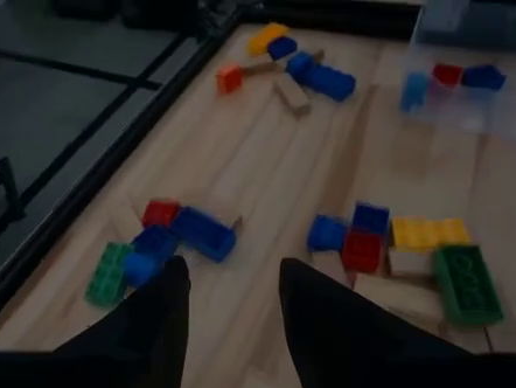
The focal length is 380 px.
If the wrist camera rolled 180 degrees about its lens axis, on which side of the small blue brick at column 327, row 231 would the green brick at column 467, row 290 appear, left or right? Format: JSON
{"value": "left"}

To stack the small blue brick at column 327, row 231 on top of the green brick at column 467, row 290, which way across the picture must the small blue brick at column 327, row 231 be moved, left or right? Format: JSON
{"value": "right"}

